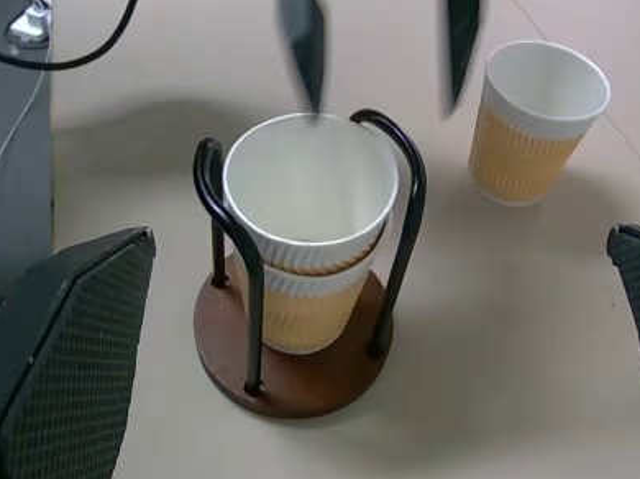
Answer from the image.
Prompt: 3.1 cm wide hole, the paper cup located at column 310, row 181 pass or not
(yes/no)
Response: no

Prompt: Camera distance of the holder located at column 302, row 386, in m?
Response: 0.318 m

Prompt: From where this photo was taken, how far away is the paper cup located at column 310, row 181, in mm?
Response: 295 mm

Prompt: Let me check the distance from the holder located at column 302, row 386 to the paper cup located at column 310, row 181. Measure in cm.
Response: 10.4 cm

